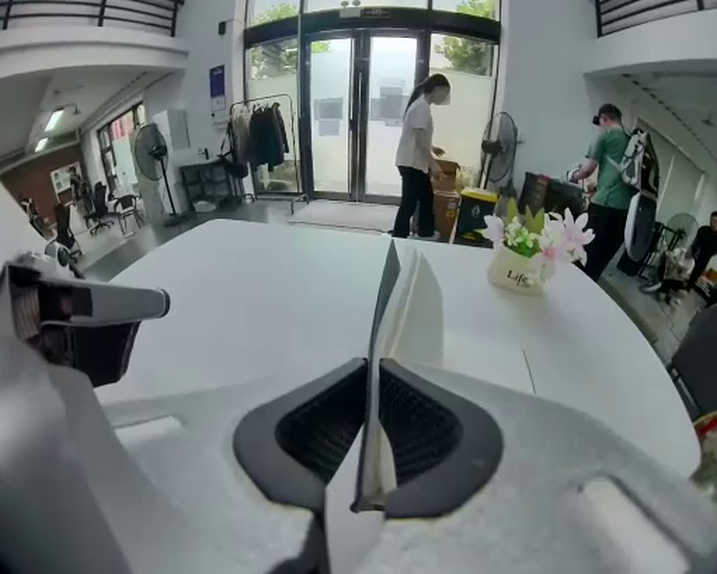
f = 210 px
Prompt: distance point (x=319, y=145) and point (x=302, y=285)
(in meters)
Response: about 3.03 m

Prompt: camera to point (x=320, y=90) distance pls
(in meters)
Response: about 2.13 m

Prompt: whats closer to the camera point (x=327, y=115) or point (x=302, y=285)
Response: point (x=302, y=285)

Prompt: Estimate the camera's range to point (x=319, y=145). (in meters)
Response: about 2.62 m

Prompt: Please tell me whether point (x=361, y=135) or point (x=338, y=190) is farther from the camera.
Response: point (x=338, y=190)

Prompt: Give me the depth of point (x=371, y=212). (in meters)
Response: about 2.73 m

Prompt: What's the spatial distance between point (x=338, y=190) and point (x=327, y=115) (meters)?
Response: about 1.09 m

